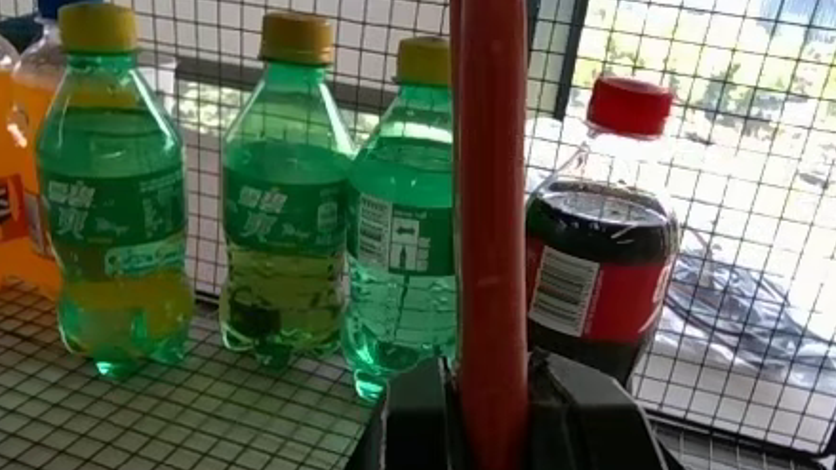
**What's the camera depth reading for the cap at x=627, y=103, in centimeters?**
about 26.5 cm

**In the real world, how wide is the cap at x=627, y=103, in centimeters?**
about 2.0 cm

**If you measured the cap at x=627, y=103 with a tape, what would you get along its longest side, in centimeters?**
about 2.8 cm

